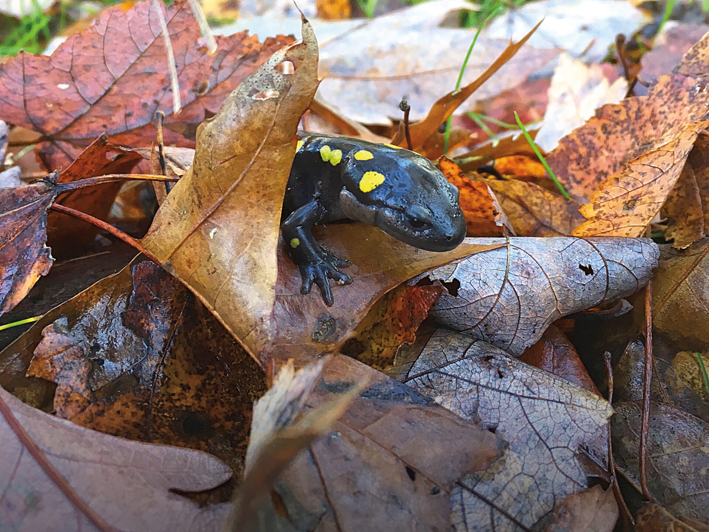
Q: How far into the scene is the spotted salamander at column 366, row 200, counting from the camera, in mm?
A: Somewhere near 137 millimetres.
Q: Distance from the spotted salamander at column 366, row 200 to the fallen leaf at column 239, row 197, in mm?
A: They're about 34 millimetres apart.
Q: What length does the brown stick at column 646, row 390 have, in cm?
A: Around 5.0 centimetres, longest side.
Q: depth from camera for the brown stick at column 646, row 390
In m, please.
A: Close to 0.117 metres.
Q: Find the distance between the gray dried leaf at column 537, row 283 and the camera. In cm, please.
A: It's about 12.7 centimetres away.
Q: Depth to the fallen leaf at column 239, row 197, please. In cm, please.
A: That's 11.2 centimetres.
